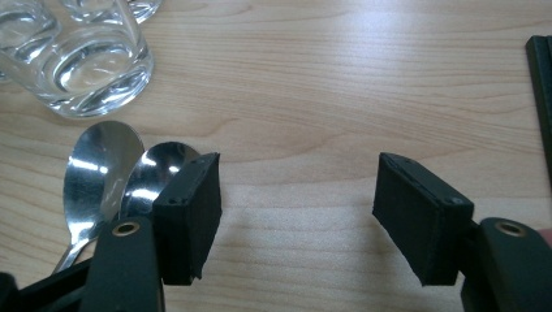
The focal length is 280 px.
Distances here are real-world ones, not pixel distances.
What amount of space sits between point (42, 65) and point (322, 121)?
15.9 cm

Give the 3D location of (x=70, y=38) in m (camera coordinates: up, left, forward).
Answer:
(0.072, 0.123, 0.169)

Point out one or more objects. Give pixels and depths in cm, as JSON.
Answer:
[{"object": "black strip", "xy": [539, 64], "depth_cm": 13.9}]

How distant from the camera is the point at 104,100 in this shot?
0.150 metres

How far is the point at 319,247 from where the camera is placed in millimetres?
108

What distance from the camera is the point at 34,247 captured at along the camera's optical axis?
0.385 ft

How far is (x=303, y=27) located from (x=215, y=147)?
9.8cm

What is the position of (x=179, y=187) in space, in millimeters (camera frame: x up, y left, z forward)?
(-8, 25, 74)

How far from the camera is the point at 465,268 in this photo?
64 mm

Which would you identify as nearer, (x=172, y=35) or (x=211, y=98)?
(x=211, y=98)

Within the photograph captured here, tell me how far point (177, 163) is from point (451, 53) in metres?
0.153

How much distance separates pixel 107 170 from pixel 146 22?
0.129m

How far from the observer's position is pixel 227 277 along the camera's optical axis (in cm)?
10.5

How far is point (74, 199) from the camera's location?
115 mm

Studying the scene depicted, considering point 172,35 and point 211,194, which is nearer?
point 211,194

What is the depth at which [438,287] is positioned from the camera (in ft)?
0.319

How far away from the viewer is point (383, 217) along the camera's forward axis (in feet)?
0.318

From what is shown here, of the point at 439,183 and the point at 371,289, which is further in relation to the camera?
the point at 371,289
